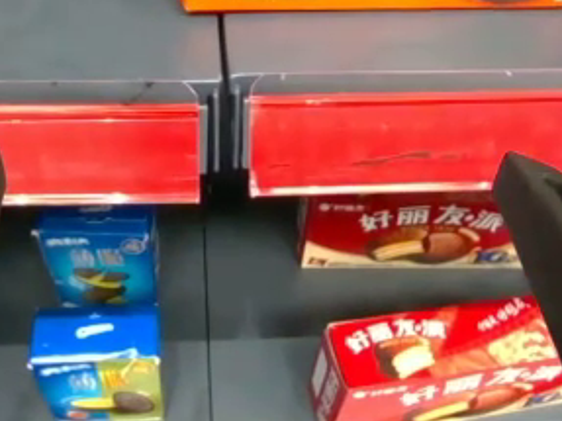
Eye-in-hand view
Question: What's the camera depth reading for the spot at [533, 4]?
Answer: 11.3 in

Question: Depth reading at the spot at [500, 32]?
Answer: 11.0 in

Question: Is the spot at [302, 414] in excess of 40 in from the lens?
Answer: no

